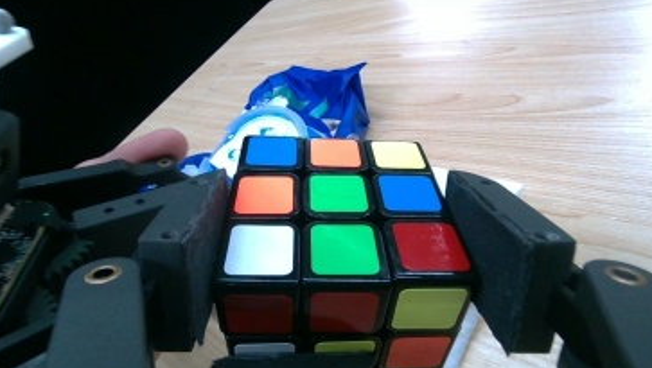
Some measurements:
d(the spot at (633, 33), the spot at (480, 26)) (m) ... 0.11
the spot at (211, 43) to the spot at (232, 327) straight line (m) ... 1.29
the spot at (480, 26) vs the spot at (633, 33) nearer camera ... spot at (633, 33)
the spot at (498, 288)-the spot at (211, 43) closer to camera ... spot at (498, 288)
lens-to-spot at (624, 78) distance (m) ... 0.26
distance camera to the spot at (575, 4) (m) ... 0.33
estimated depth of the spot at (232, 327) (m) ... 0.08
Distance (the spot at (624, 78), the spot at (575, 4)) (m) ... 0.11
